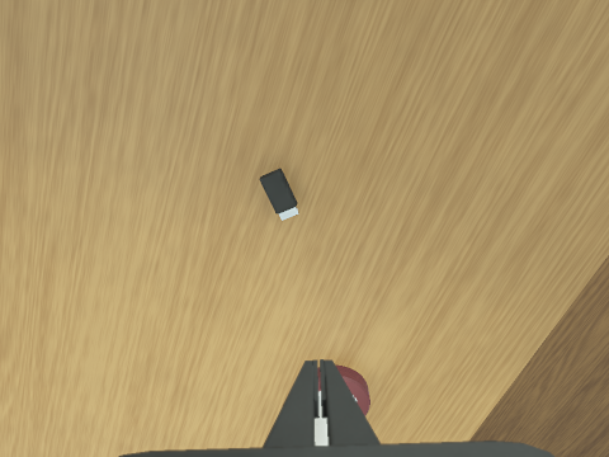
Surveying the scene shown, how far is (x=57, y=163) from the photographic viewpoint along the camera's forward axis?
0.37 meters

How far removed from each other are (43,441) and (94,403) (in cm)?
11.0

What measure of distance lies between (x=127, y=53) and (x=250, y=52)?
10.7cm

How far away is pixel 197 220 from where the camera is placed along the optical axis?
0.39 meters

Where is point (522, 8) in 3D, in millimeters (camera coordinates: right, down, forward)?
(181, -182, 310)

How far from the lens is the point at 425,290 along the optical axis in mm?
416

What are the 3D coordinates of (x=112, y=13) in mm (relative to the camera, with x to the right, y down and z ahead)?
(-160, -180, 319)

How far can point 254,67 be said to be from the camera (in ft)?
1.09

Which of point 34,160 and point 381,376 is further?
point 381,376

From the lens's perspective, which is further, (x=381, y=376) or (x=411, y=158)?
(x=381, y=376)

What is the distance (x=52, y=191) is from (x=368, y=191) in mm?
314

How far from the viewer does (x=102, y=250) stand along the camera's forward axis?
406 millimetres

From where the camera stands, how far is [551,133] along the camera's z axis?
1.143 ft

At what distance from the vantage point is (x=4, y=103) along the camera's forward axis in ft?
1.15

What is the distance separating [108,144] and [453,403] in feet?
1.63

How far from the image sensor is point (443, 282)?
0.41m
